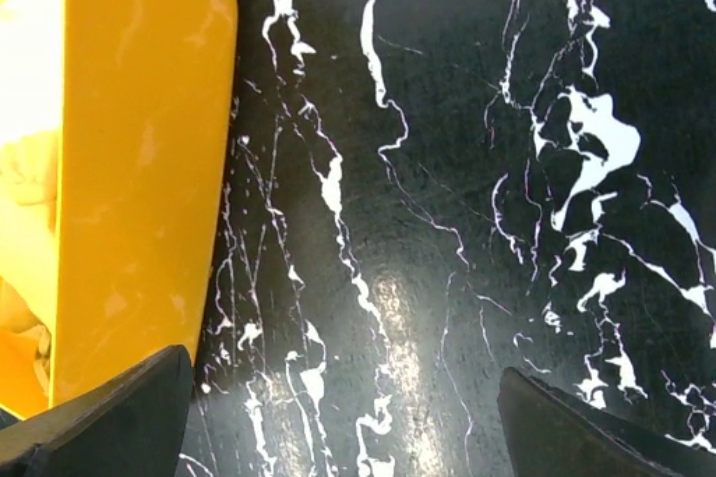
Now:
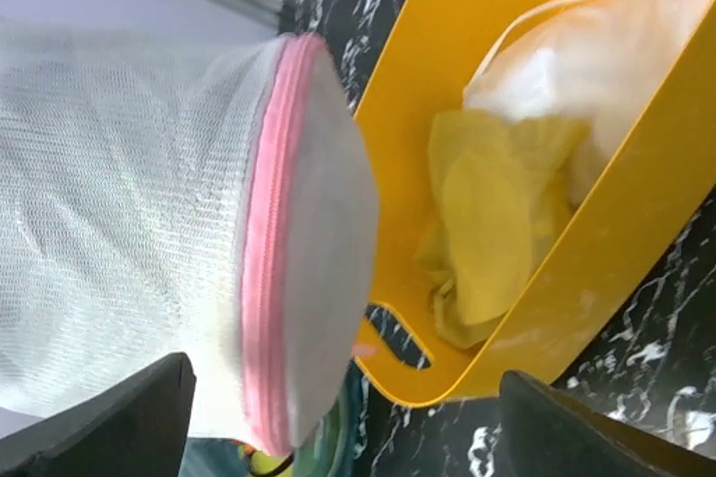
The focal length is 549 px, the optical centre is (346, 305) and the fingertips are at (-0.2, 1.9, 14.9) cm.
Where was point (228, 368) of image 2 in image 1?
out of view
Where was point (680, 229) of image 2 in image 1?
[219, 206]
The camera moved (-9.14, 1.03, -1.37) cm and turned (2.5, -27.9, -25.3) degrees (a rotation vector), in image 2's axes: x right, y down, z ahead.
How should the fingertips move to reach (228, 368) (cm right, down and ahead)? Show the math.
Match in image 1: out of view, so can't triangulate
Depth ≈ 16.5 cm
Right of the camera = (x - centre x) × depth / focal length = (228 - 346) × 16.5 / 549 = -3.5 cm
Down from the camera = (y - centre y) × depth / focal length = (368 - 305) × 16.5 / 549 = 1.9 cm
Offset = (right, down, depth) - fingertips = (-3.5, 1.9, 16.5) - (-0.2, 1.9, 14.9) = (-3.3, 0.0, 1.6) cm
Between the fingers? maybe
